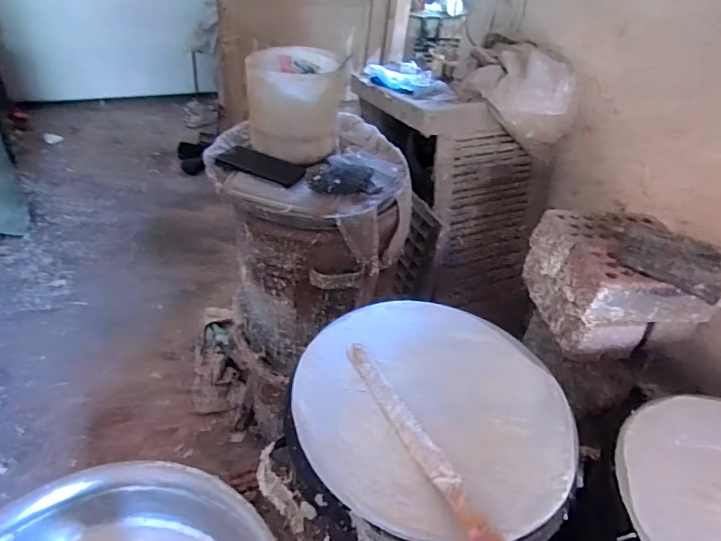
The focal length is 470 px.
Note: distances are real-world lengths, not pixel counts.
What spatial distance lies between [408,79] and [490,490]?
113.6cm

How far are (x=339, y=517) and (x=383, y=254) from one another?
499 mm

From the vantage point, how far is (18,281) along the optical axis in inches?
73.95

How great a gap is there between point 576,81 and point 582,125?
0.616ft

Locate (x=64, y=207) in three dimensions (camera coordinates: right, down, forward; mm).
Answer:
(-1438, -305, 2275)

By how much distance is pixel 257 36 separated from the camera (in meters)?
2.06

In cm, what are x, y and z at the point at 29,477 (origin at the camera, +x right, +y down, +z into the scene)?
(-94.3, 58.9, 133.5)

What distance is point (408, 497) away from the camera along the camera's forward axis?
0.52 meters

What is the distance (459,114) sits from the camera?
3.716 ft

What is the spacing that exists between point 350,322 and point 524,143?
2.471 ft

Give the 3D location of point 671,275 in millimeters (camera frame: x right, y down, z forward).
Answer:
(491, 8, 740)

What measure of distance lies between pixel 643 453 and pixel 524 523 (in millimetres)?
206

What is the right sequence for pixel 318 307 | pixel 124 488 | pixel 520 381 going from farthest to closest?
pixel 318 307 > pixel 124 488 > pixel 520 381

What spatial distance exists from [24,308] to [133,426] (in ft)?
2.39

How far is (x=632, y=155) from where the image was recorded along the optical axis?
111.6cm

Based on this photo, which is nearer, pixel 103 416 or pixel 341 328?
pixel 341 328

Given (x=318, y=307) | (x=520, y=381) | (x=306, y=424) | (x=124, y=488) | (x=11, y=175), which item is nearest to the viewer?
(x=306, y=424)

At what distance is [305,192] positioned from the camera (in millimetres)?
870

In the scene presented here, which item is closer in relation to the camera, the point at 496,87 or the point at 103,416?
the point at 496,87

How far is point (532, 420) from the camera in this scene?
1.978 feet

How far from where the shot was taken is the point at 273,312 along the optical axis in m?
0.99

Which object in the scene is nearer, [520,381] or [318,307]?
[520,381]

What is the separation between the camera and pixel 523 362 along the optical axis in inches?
27.04
